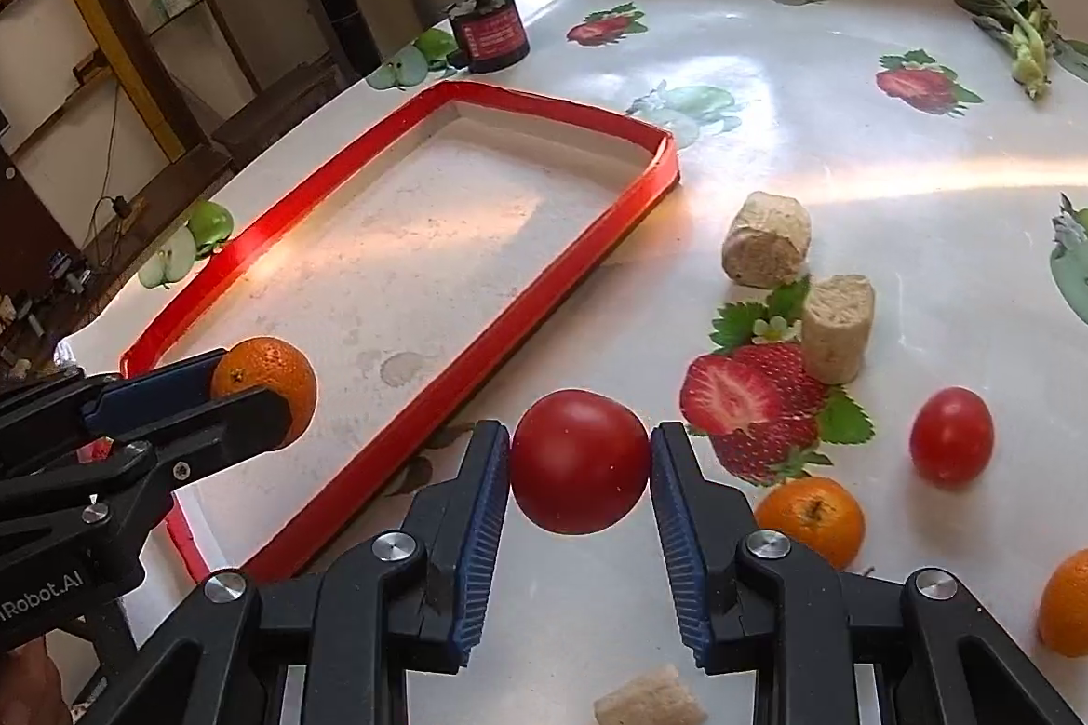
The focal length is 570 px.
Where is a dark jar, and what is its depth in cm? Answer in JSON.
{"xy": [490, 37], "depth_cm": 43.1}
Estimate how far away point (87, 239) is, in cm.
151.8
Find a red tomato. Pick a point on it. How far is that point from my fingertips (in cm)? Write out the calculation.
Where the fingertips would meet: at (579, 448), depth ≈ 12.9 cm
Red tomato: at (578, 457), depth ≈ 11.0 cm
Ahead = object depth − fingertip depth = 11.0 − 12.9 = -1.9 cm
Right of the fingertips ≈ 0.0 cm
Down from the fingertips ≈ -0.3 cm
Total distance = √(ahead² + right² + down²) = √((-1.9)² + 0.0² + (-0.3)²) = 1.9 cm
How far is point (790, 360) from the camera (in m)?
0.21
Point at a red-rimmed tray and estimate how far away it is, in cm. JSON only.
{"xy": [526, 126], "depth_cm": 35.5}
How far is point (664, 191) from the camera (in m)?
0.29
